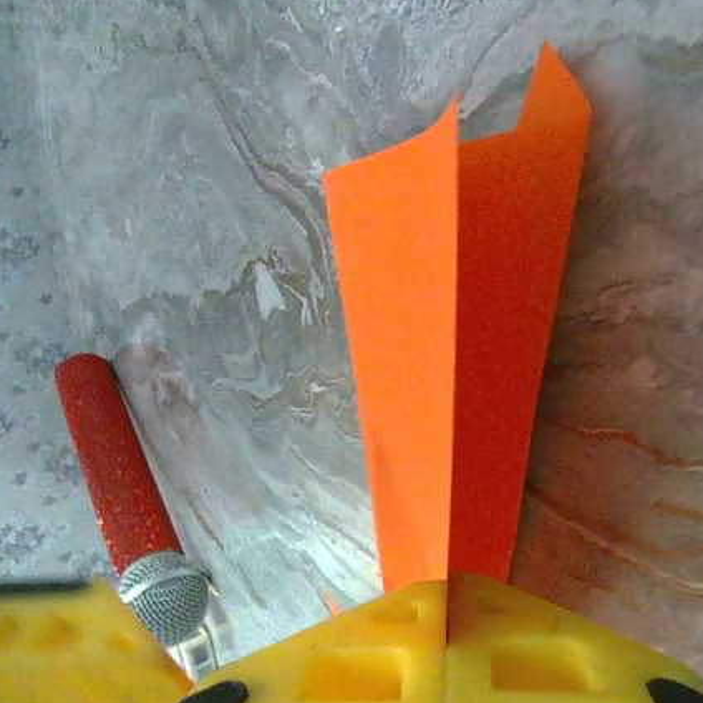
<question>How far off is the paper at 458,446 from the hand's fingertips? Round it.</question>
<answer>0.03 m, roughly.</answer>
